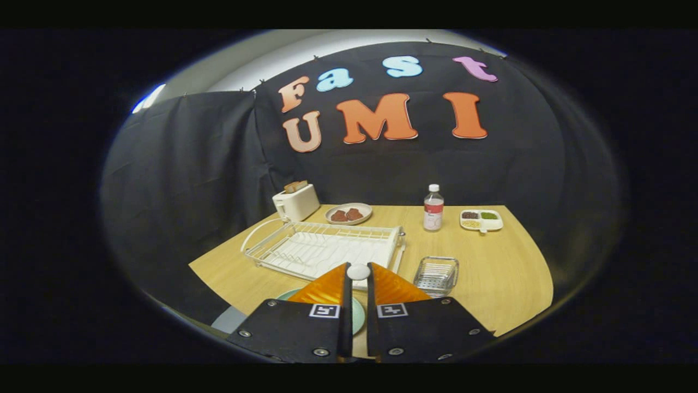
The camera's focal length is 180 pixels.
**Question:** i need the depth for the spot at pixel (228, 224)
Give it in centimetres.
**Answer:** 96.1 cm

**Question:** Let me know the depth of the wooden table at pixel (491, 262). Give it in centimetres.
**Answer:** 34.0 cm

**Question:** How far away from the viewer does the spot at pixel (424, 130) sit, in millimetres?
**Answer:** 673 mm

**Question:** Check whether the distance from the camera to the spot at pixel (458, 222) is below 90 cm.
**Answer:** Yes

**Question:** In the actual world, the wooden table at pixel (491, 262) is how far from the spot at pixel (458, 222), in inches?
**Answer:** 9.1 in

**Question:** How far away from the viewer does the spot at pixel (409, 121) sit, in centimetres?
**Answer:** 68.2 cm

